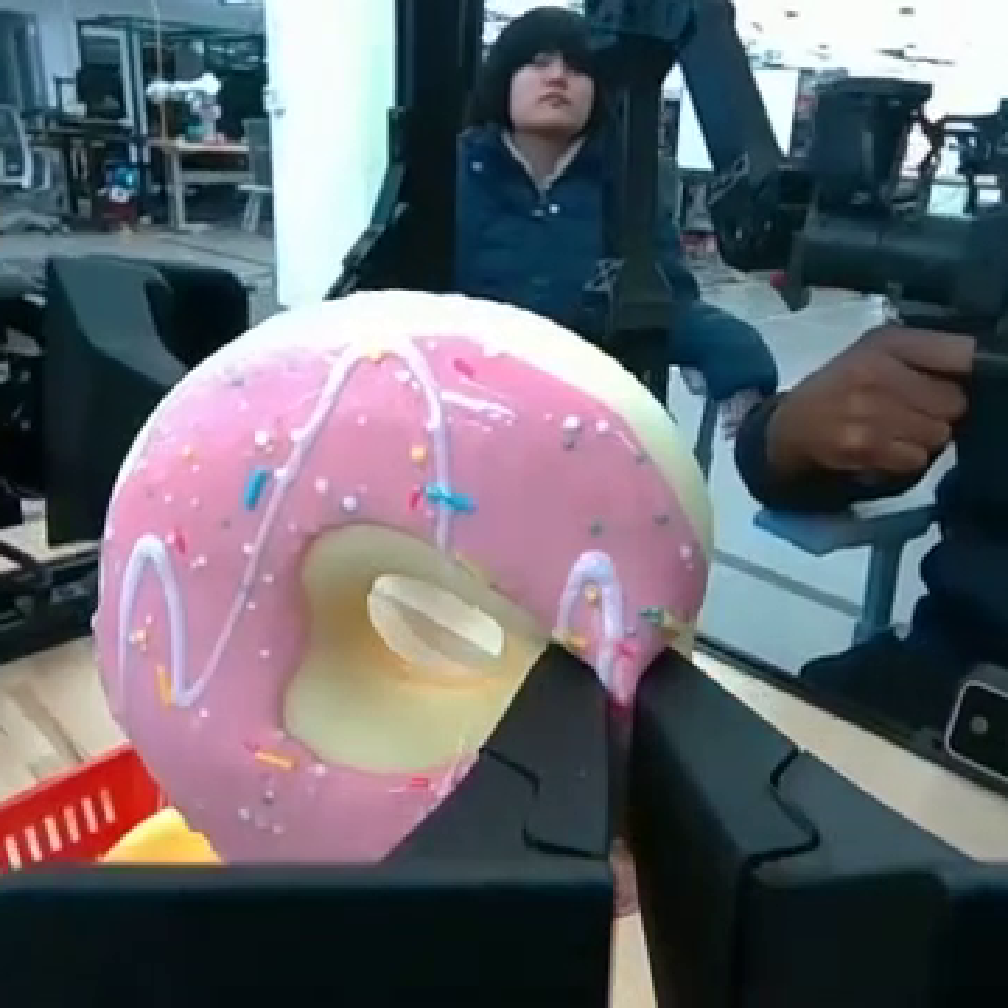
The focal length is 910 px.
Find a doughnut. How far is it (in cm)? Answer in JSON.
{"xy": [407, 446], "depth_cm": 9.9}
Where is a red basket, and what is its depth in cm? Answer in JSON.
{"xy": [65, 821], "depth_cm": 33.4}
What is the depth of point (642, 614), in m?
0.096
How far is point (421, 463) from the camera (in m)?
0.098
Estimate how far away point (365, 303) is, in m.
0.107
